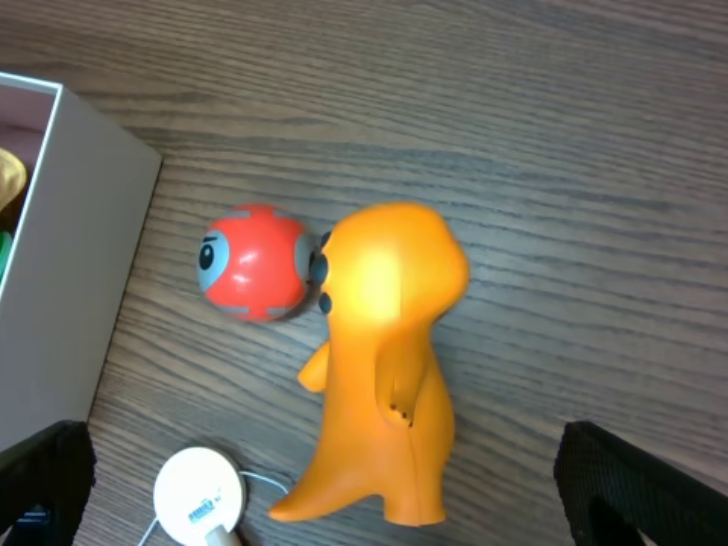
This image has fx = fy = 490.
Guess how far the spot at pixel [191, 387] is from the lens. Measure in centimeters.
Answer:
27.2 centimeters
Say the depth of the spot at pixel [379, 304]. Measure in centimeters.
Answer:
20.8 centimeters
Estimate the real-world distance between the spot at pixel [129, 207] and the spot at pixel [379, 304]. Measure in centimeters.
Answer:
15.3 centimeters
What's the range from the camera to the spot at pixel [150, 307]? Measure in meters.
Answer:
0.279 meters
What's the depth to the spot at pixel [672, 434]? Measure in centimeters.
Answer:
25.1 centimeters
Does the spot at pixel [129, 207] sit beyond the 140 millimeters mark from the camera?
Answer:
yep
